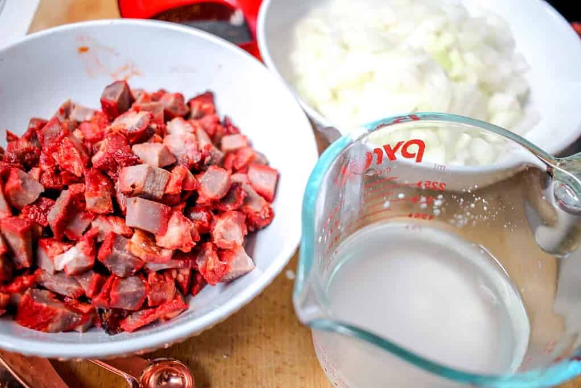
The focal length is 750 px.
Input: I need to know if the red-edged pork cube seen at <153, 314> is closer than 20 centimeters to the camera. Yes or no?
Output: no
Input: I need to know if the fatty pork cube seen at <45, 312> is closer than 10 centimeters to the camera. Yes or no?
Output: no
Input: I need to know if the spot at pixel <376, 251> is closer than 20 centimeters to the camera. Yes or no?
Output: no
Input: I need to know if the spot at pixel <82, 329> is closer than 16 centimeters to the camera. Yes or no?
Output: no
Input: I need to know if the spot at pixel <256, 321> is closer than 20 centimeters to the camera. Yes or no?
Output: no
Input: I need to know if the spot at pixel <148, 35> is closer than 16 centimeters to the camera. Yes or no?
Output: no
